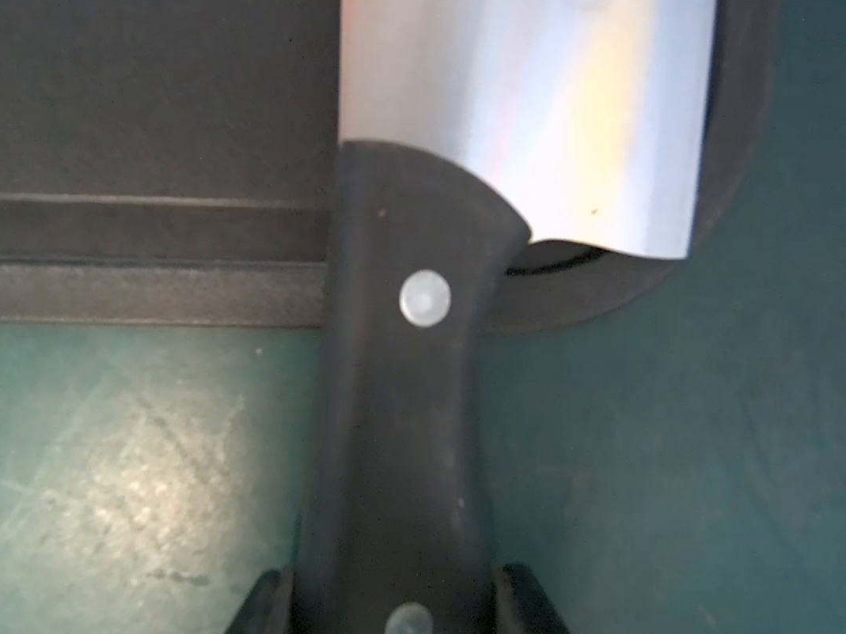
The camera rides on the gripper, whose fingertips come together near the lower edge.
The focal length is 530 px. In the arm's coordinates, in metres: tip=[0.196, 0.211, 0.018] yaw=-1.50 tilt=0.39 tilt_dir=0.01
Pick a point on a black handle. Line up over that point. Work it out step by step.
Black handle: at (395, 518)
Going straight down, the gripper lands at: (401, 627)
Gap right in the picture ≈ -0.003 m
Gap up in the picture ≈ 0.027 m
Picture right, in the arm's axes = (cos(yaw), sin(yaw)) = (cos(-1.50), sin(-1.50)) = (0.071, -0.997)
Picture up, in the arm's axes = (-sin(yaw), cos(yaw)) = (0.997, 0.071)
Move = gap right × picture right + gap up × picture up = -0.003 × (0.071, -0.997) + 0.027 × (0.997, 0.071) = (0.027, 0.005) m
Goal = tip + move = (0.196, 0.211) + (0.027, 0.005) = (0.223, 0.216) m
Length of the move = √(0.027² + 0.005²) = 0.027 m
Lined up before moving (within 0.02 m)? 0.027 ≥ 0.02, so no
